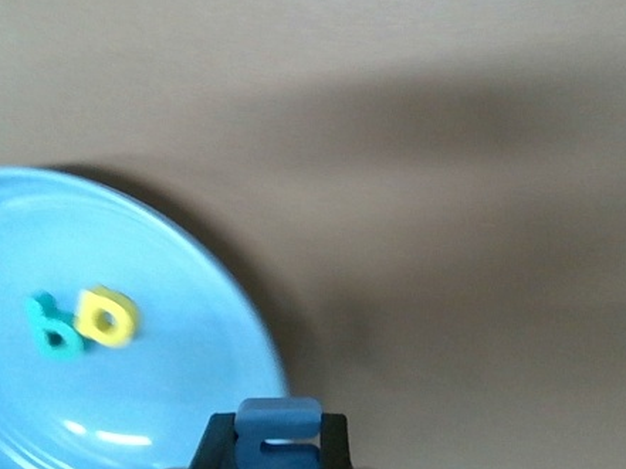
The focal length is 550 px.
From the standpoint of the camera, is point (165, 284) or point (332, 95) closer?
point (332, 95)

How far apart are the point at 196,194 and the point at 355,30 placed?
8.8 centimetres

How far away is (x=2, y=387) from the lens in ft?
0.885

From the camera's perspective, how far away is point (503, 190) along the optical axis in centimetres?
19.5

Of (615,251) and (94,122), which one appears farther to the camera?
(94,122)

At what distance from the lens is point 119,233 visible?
225 millimetres

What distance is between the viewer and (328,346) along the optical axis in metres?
0.232

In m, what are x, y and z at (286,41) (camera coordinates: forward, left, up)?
(0.193, 0.009, 0.068)

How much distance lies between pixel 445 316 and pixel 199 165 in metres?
0.113

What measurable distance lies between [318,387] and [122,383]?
0.092 metres

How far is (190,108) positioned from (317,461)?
13.3 centimetres

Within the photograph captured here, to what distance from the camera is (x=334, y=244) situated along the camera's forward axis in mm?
215

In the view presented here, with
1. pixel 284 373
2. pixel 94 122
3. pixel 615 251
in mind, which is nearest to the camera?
pixel 615 251

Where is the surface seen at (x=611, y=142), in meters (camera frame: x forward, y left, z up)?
(0.183, -0.099, 0.031)

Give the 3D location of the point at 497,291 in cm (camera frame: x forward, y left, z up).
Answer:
(20.9, -7.0, -2.2)

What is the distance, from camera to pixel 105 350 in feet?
0.821

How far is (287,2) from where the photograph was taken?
0.188 metres

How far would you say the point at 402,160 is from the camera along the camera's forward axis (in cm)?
19.9

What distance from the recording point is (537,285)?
0.205 meters

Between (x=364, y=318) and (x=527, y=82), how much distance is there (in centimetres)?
10.7

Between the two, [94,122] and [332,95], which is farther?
[94,122]

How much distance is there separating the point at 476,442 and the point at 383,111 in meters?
0.146

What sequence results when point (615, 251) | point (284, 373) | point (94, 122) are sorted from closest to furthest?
point (615, 251) → point (94, 122) → point (284, 373)
